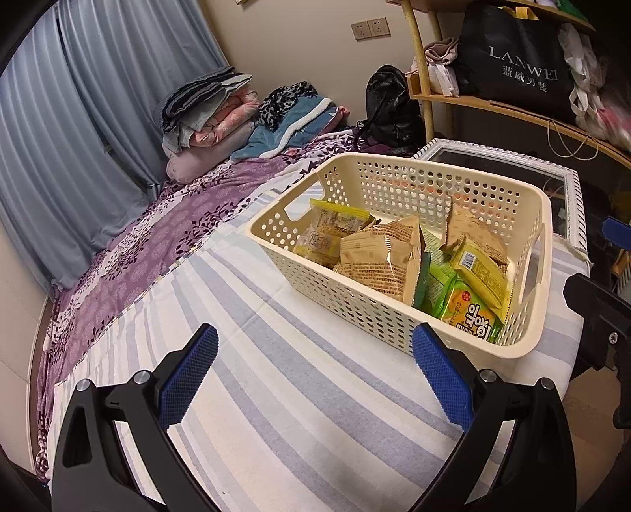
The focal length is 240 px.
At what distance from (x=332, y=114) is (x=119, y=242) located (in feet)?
4.323

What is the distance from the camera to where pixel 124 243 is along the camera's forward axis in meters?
0.990

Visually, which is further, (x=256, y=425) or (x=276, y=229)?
(x=276, y=229)

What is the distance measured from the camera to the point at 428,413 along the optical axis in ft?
0.528

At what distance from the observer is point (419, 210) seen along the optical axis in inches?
11.74

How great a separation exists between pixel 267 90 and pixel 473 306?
1628 mm

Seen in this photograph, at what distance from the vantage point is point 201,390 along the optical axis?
0.249 meters

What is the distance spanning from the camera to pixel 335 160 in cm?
32.5

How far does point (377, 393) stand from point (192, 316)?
1.004 feet

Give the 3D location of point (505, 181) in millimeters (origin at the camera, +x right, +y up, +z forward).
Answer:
(201, 80, 185)

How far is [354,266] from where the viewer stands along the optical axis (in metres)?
0.197

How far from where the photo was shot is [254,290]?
343 mm

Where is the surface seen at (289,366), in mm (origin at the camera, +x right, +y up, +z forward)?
(-26, -116, 242)

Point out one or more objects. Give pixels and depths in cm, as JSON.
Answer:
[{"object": "striped cloth", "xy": [276, 393], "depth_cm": 22.3}, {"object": "basket", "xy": [398, 252], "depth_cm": 16.7}]

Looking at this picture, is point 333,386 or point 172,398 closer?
point 172,398

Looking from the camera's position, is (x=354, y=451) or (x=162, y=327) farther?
(x=162, y=327)

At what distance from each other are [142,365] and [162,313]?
0.116 meters

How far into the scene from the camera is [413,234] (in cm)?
17.0
